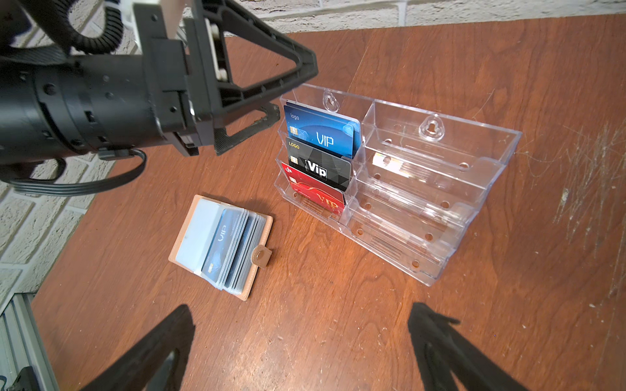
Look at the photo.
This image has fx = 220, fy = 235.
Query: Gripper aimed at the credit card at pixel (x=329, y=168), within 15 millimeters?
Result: No.
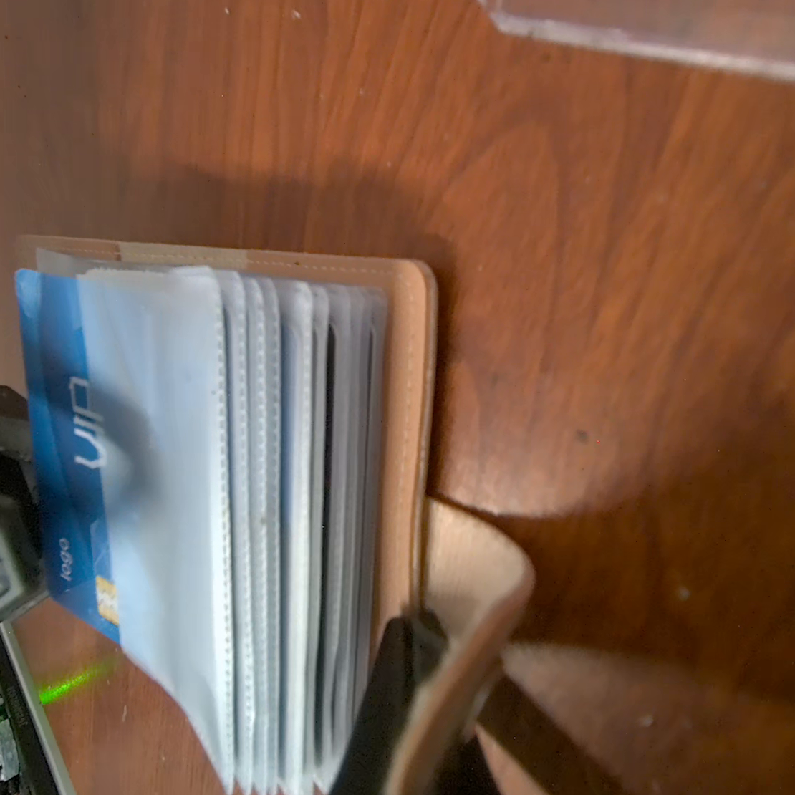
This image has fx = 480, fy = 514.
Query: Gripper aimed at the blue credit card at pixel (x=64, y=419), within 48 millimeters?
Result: No.
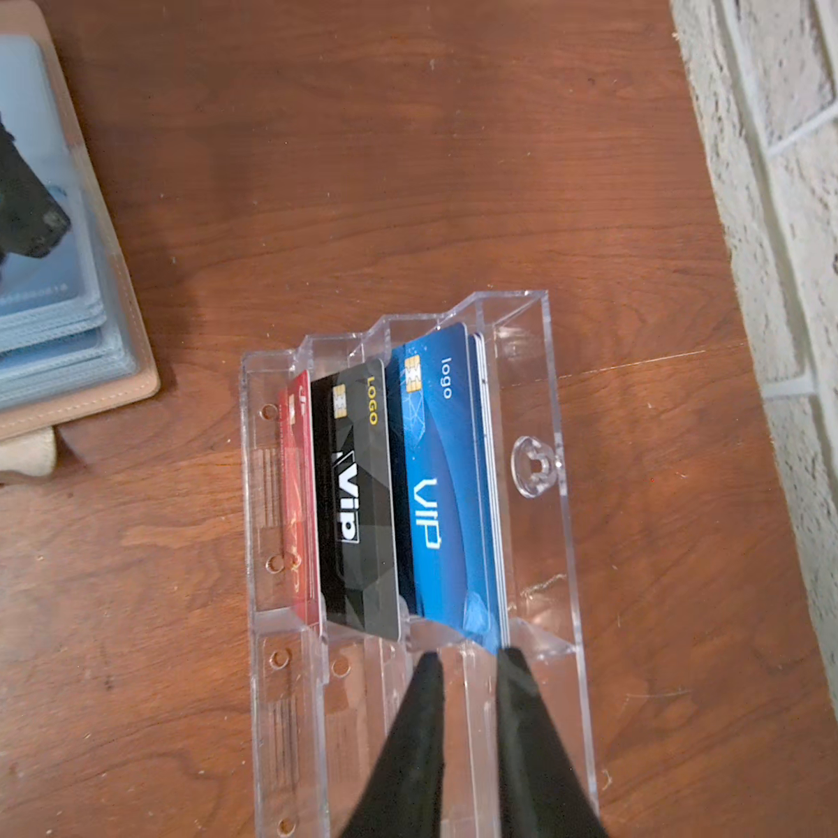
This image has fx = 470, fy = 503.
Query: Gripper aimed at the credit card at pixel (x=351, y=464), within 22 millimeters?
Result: No.
